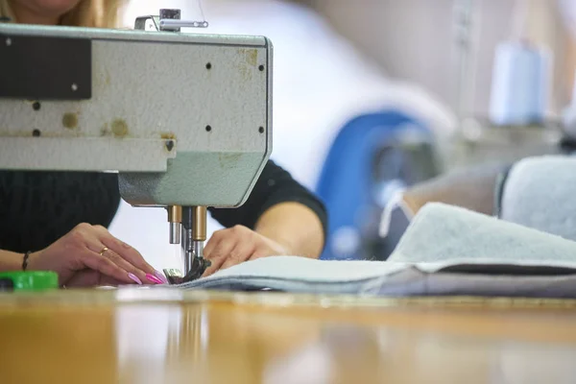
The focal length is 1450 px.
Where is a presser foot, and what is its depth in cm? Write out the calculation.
Position in the image: (191, 274)
Edges: (168, 279), (211, 263)
Span in pixels = sqrt((211 - 168)^2 + (279 - 263)^2) = 46 px
True span: about 4.4 cm
Distance = focal length * true span / span in pixels = 1450 * 4.4 / 46 = 138.7 cm
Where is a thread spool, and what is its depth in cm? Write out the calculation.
Position in the image: (519, 84)
Edges: (515, 125), (524, 41)
Span in pixels = sqrt((524 - 515)^2 + (125 - 41)^2) = 84 px
True span: about 18.1 cm
Distance = focal length * true span / span in pixels = 1450 * 18.1 / 84 = 312.4 cm
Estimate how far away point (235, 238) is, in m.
1.50
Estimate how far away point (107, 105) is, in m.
1.34
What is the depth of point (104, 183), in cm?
170.6
